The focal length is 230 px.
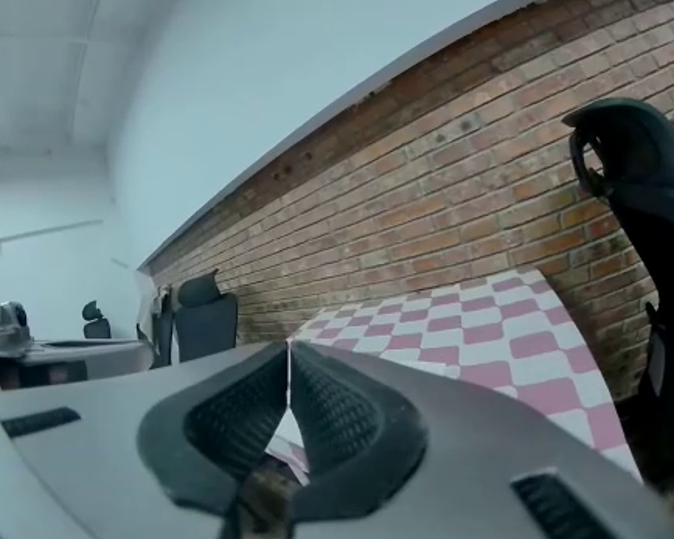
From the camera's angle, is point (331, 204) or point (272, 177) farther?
point (272, 177)

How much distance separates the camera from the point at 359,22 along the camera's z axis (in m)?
0.465

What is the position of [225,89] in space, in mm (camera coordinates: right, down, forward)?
(-456, -773, 746)

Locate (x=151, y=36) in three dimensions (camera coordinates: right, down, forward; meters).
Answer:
(-1.294, -1.681, 0.839)

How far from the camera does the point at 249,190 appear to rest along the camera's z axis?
104.6cm

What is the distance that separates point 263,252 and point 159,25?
1809mm

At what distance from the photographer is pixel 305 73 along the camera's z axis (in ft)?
1.952

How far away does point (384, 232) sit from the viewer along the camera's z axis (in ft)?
2.682

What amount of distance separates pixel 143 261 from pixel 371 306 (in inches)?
88.77

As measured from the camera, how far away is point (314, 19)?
0.500 metres

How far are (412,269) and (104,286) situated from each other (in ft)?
9.729

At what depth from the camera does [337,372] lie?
87 millimetres

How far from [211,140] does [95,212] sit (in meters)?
2.397

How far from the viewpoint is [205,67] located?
2.448 ft

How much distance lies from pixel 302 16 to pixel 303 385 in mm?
976

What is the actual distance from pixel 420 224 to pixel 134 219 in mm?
2444

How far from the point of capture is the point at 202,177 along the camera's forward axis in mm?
996

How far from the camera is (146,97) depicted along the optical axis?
1057 millimetres

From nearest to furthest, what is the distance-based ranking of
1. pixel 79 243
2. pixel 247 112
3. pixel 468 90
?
pixel 468 90
pixel 247 112
pixel 79 243

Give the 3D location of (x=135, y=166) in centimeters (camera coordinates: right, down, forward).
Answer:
(-170.4, -83.1, 141.3)

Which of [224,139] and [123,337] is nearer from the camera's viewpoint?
[224,139]

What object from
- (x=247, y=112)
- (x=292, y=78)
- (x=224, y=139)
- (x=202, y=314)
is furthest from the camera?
(x=202, y=314)

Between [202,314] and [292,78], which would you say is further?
[202,314]
